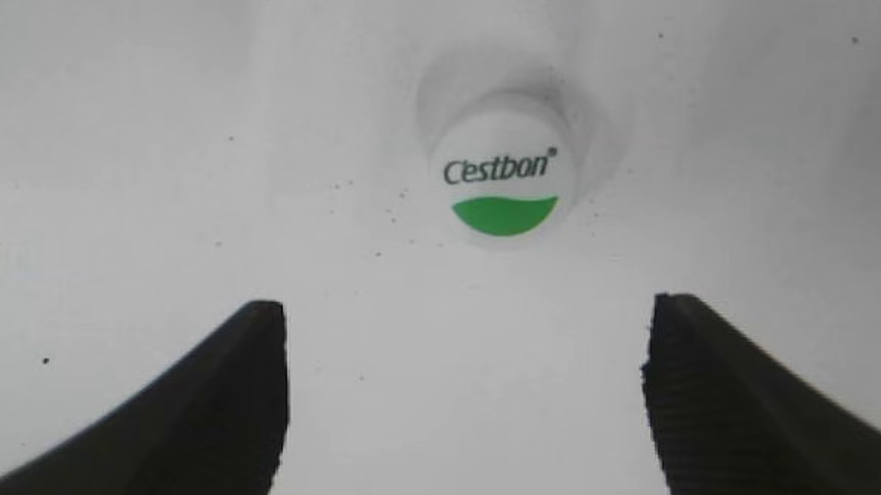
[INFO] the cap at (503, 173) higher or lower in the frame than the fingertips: Higher.
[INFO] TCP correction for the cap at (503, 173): Right: 0.7 cm, up: 2.4 cm.
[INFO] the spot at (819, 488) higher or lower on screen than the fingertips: Lower.
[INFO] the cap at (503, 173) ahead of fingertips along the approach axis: 2.0 cm.
